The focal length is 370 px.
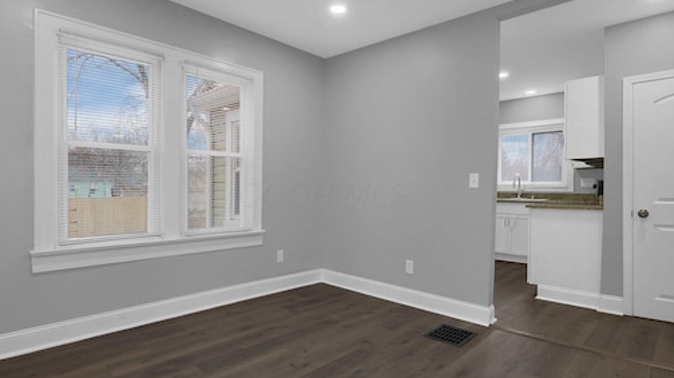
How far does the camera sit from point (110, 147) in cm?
282

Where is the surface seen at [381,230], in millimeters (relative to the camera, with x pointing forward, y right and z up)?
(4008, 474, -448)

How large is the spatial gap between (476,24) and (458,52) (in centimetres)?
27

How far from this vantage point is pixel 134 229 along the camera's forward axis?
9.89 ft

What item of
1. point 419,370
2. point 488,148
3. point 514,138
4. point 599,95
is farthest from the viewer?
point 514,138

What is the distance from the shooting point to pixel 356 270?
4.20 metres

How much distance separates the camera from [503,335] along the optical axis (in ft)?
9.78

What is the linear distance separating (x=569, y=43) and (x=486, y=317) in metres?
3.02

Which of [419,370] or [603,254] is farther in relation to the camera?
[603,254]

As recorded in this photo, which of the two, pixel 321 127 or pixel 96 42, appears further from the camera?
pixel 321 127

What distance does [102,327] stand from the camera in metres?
2.74

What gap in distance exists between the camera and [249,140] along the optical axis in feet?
12.5

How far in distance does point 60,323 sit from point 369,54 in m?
3.72

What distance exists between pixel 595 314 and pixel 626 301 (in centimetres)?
29

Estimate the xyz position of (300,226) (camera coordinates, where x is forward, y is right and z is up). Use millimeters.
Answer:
(4286, -437, -436)

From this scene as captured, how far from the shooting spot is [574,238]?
12.6ft

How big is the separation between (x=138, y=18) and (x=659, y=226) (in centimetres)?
478

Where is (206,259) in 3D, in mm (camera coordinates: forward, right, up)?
(3408, -1227, -663)

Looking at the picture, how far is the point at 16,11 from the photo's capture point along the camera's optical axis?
238 centimetres

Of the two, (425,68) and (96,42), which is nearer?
(96,42)

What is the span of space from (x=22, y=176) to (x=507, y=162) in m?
6.66

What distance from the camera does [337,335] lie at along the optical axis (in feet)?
9.45

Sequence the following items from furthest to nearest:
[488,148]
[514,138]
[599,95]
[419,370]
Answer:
[514,138], [599,95], [488,148], [419,370]
